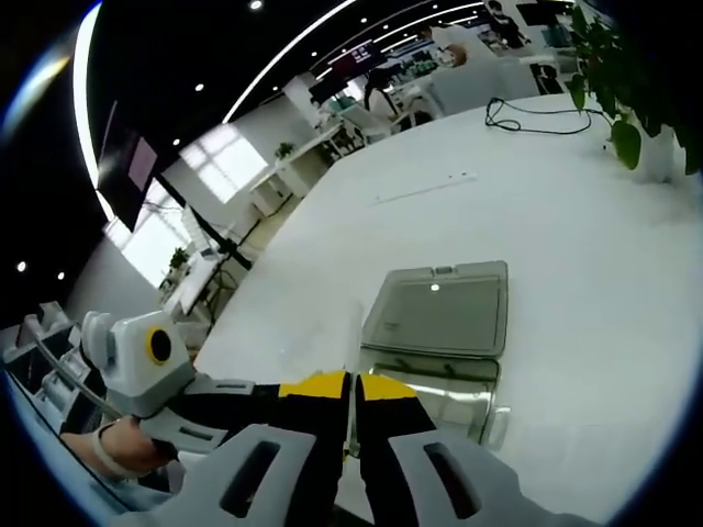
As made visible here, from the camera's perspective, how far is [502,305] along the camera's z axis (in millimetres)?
195

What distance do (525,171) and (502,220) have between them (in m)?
0.150

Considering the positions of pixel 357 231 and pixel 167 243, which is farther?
pixel 167 243

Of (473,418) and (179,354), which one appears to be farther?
(473,418)

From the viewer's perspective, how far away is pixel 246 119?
4314 millimetres

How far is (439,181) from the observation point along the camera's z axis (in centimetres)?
46.5

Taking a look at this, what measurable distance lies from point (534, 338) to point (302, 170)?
3.935 meters

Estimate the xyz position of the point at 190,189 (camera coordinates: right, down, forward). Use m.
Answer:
(-3.318, -1.636, 3.716)

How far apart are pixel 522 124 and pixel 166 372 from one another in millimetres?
832

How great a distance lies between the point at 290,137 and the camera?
507.0cm

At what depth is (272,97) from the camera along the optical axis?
447.3cm

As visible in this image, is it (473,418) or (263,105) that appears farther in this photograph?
(263,105)

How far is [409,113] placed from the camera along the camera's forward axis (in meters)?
1.706

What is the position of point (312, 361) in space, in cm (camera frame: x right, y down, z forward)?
(-6.2, 14.2, 33.3)

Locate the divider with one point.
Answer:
(353,331)

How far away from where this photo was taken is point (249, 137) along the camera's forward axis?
14.559 ft

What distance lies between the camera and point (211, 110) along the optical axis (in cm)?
343.4

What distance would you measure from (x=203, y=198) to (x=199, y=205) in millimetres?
189
